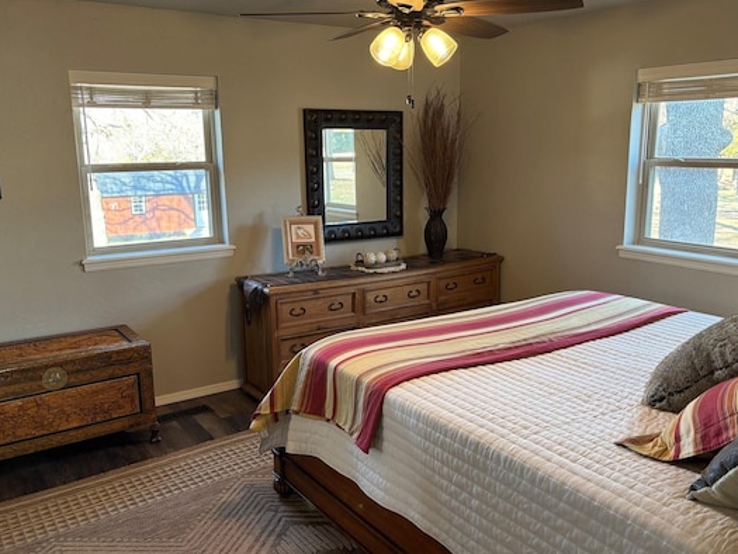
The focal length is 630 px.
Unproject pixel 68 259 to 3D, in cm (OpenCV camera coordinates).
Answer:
(-166, -10, 350)

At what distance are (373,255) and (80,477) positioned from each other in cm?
212

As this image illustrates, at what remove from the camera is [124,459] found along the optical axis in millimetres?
3203

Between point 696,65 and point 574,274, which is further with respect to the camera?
point 574,274

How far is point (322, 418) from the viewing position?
2348mm

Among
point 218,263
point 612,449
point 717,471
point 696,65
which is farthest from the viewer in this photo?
point 218,263

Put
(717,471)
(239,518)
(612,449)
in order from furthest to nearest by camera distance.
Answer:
(239,518), (612,449), (717,471)

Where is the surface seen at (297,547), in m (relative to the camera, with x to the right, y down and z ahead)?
(-0.28, 1.04, 2.44)

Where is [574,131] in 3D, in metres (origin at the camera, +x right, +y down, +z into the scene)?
(1.30, -0.92, 3.95)

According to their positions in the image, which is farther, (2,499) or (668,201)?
(668,201)

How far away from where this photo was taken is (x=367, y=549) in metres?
2.22

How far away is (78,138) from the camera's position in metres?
3.48

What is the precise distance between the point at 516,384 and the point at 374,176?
261cm

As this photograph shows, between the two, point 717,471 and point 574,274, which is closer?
point 717,471

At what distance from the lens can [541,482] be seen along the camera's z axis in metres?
1.55

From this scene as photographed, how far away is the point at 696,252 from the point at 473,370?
2025mm

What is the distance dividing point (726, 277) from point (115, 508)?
126 inches

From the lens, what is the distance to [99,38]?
3402 millimetres

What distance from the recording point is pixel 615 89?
12.1 feet

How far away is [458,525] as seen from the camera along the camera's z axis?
1.77 m

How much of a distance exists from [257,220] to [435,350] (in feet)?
6.61

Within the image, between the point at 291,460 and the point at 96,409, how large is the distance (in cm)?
117

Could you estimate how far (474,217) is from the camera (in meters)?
4.77
